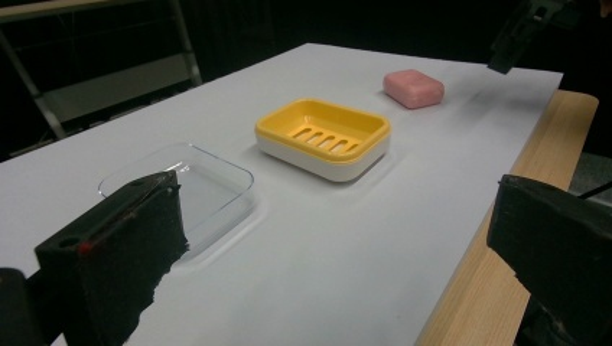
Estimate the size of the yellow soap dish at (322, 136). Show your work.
Real span ≈ 13.7 cm
Edges: (257, 122), (382, 155)
Span in pixels = √((382 − 257)² + (155 − 122)²) = 129 px
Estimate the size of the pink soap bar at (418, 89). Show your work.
Real span ≈ 8.0 cm
Edges: (384, 89), (443, 89)
Span in pixels = 443 − 384 = 59 px
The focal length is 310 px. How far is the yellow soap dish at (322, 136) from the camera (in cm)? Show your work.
Distance from the camera = focal length × real span ÷ span in pixels = 310 × 13.7 ÷ 129 = 32.9 cm
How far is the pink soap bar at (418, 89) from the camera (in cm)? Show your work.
Distance from the camera = focal length × real span ÷ span in pixels = 310 × 8.0 ÷ 59 = 42.0 cm
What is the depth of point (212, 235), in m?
0.255
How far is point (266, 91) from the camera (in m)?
0.520
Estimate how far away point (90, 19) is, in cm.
159.6
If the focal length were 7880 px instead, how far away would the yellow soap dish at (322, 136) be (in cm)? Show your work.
Distance from the camera = focal length × real span ÷ span in pixels = 7880 × 13.7 ÷ 129 = 836.9 cm
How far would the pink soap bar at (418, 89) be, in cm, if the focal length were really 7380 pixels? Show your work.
Distance from the camera = focal length × real span ÷ span in pixels = 7380 × 8.0 ÷ 59 = 1000.7 cm
